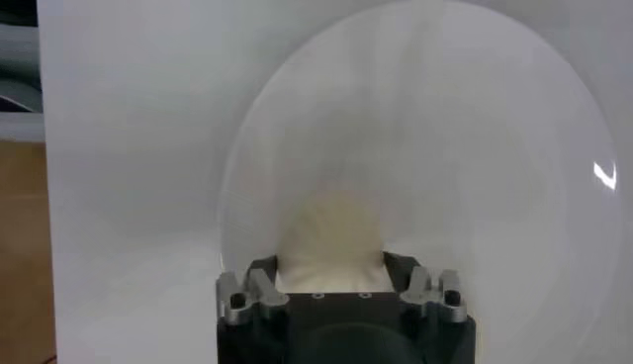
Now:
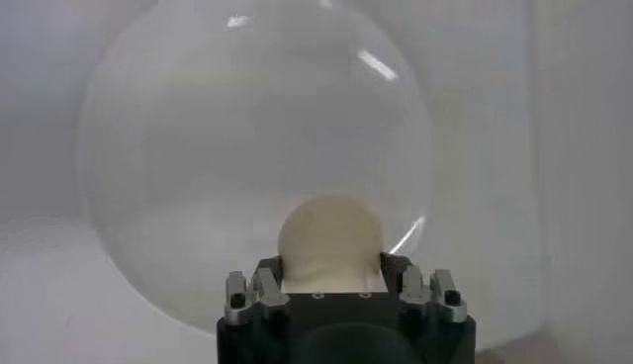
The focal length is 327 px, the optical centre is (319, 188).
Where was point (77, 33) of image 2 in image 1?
[229, 59]
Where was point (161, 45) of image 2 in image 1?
[318, 78]
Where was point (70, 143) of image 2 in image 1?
[206, 184]
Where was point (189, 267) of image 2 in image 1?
hidden
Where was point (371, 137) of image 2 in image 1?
[535, 201]
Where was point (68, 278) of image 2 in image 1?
[187, 334]
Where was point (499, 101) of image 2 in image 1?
out of view
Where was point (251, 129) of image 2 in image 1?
[403, 181]
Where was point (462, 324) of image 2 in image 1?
on the gripper
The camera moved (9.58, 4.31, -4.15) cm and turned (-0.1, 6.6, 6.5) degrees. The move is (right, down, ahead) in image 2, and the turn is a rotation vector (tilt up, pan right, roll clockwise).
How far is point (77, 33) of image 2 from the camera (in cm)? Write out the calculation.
Same point in image 1: (229, 59)
Lens distortion: small
With the camera's turn undone = (229, 59) rotated by (0.1, -6.6, -6.5) degrees = (172, 67)
Parallax in x = 172 - 77 = 95 px
Pixels from centre = 172 - 319 = -147 px
Depth = (focal length * move right - pixels from centre * move ahead) / parallax = (327 * 9.58 - (-147) * (-4.15)) / 95 = (3132.66 - 610.05) / 95 = 2522.61 / 95 = 26.6 cm
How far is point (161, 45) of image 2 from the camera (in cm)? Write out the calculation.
Same point in image 1: (318, 78)
Lens distortion: small
With the camera's turn undone = (318, 78) rotated by (0.1, -6.6, -6.5) degrees = (268, 79)
Parallax in x = 268 - 161 = 107 px
Pixels from centre = 268 - 319 = -51 px
Depth = (focal length * move right - pixels from centre * move ahead) / parallax = (327 * 9.58 - (-51) * (-4.15)) / 107 = (3132.66 - 211.65) / 107 = 2921.01 / 107 = 27.3 cm
